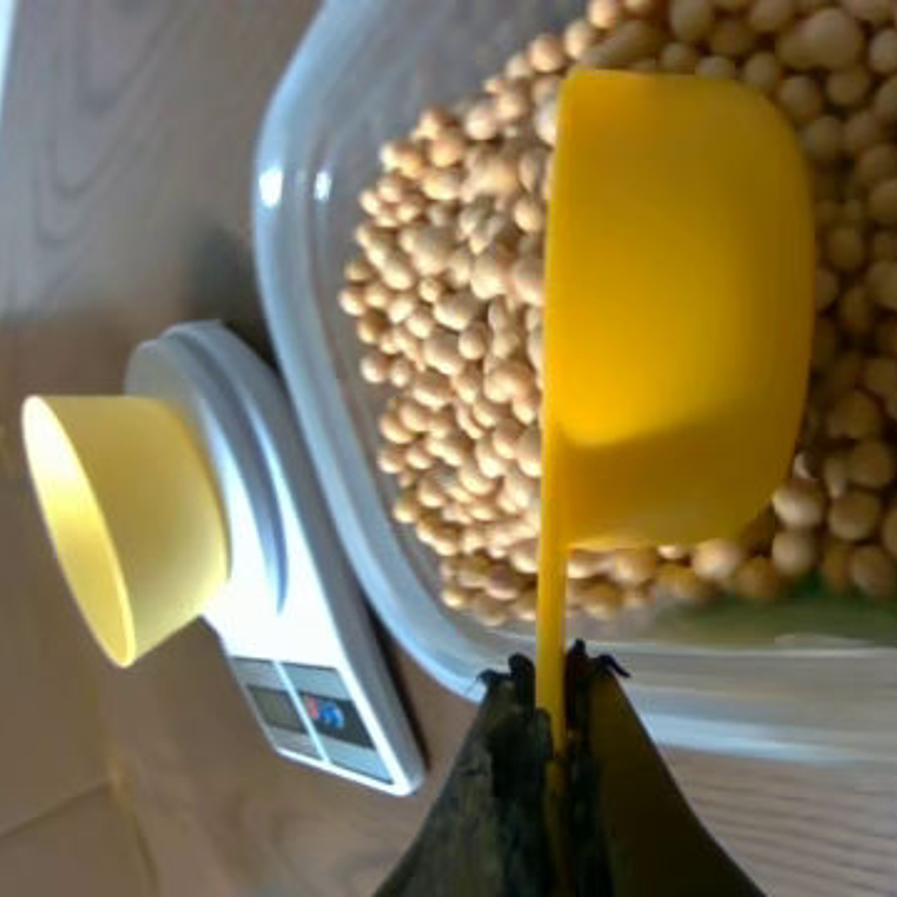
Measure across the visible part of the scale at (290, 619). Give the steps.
True size ≈ 21.8 cm
Edges: (177, 325), (350, 779)
Size in pixels = √((350 − 177)² + (779 − 325)²) = 486 px
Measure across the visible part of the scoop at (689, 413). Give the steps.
True size ≈ 3.1 cm
Edges: (543, 408), (800, 417)
Size in pixels = √((800 − 543)² + (417 − 408)²) = 257 px
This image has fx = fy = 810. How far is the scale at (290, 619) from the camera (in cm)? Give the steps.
Depth = focal length × true size / size in pixels = 810 × 21.8 / 486 = 36.3 cm
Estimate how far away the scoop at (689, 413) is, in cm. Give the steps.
Depth = focal length × true size / size in pixels = 810 × 3.1 / 257 = 9.8 cm
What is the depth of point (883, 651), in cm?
9.3
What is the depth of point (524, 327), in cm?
14.2
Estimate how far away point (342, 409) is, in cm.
16.7
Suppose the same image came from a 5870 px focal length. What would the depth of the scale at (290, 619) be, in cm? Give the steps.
Depth = focal length × true size / size in pixels = 5870 × 21.8 / 486 = 263.3 cm
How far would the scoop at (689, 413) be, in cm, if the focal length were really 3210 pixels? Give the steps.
Depth = focal length × true size / size in pixels = 3210 × 3.1 / 257 = 38.7 cm
